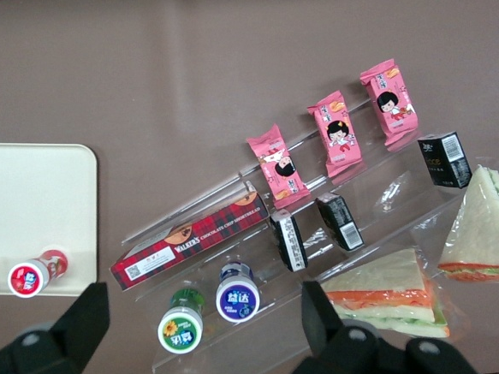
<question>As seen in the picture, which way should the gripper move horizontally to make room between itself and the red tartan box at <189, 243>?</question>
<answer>Right.</answer>
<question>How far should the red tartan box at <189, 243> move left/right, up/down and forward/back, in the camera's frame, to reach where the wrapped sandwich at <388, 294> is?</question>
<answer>Right: 22.8 centimetres; down: 3.3 centimetres; back: 10.9 centimetres.</answer>
